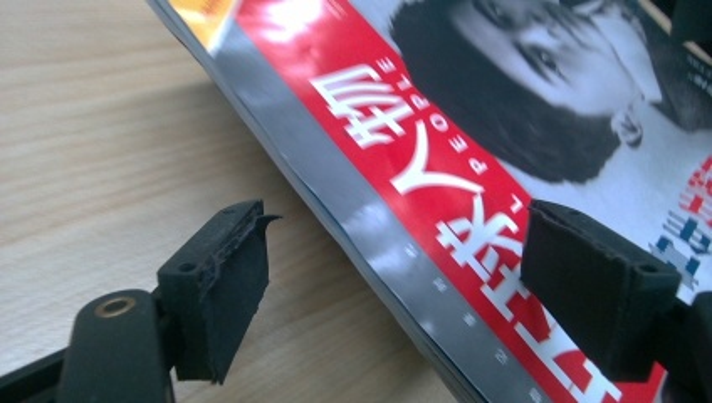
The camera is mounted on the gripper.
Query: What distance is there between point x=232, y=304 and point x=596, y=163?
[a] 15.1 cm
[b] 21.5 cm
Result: a
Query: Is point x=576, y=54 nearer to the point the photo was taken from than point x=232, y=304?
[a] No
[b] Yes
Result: a
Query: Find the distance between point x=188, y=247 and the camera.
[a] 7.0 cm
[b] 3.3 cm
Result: a
